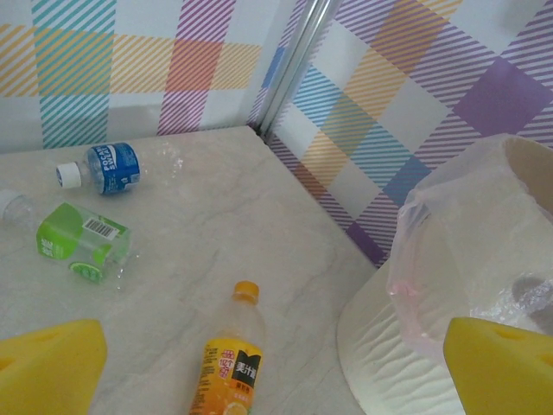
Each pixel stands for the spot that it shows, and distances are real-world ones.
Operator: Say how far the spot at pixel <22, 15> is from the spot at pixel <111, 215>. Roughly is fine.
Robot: 24 cm.
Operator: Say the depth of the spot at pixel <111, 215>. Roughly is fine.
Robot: 44 cm.
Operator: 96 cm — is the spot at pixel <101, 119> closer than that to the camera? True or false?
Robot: True.
